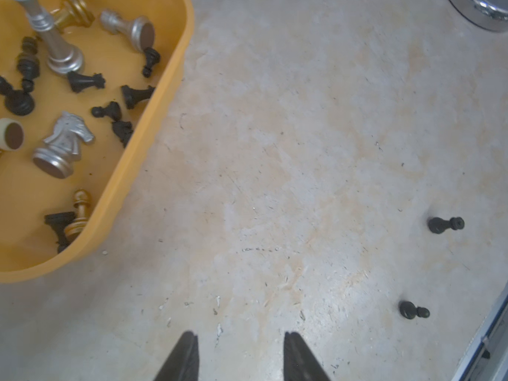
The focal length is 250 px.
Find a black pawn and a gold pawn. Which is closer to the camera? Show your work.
Black pawn: at (80, 81), depth ≈ 22.3 cm
Gold pawn: at (83, 199), depth ≈ 20.3 cm
Comparison: 20.3 < 22.3
Answer: gold pawn
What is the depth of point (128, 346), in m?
0.195
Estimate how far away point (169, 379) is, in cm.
6.9
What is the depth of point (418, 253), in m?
0.262
